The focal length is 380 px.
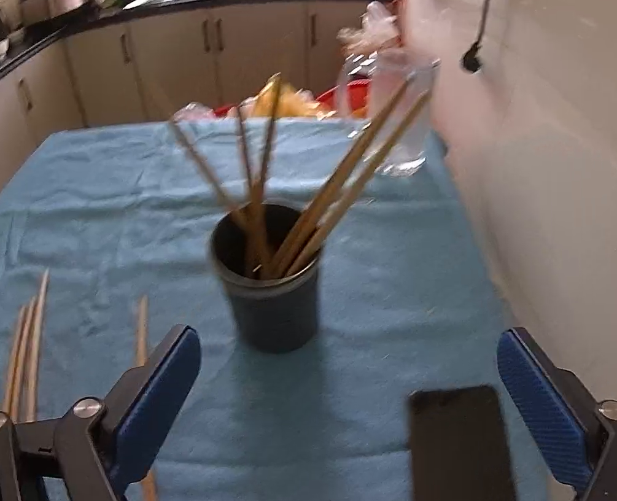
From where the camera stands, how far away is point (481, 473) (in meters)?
0.222

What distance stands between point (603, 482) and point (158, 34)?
5.413ft

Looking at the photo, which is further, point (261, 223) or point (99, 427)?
point (261, 223)

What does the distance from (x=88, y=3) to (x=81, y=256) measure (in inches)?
67.76

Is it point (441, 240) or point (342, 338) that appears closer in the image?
point (342, 338)

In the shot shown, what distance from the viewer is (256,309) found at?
25.9 cm

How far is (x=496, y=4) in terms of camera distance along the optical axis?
18.12 inches

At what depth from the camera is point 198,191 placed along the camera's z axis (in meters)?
0.451

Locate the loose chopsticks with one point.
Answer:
(21, 350)

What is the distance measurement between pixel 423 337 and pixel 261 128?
0.397 m

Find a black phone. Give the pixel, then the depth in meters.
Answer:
(463,479), 0.221 meters

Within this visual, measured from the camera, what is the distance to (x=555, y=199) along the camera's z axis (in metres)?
0.393

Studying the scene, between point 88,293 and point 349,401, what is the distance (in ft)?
0.924

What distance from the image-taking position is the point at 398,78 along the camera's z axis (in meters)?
0.383

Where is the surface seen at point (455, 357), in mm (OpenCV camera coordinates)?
(125, 95, 301)

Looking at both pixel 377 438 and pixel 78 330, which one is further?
pixel 78 330

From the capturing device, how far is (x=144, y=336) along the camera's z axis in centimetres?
31.9

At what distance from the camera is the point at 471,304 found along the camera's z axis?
1.103 ft

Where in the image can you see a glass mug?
[412, 143]

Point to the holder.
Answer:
(273,307)

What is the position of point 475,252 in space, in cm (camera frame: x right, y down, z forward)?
(18.0, 0.4, 38.1)
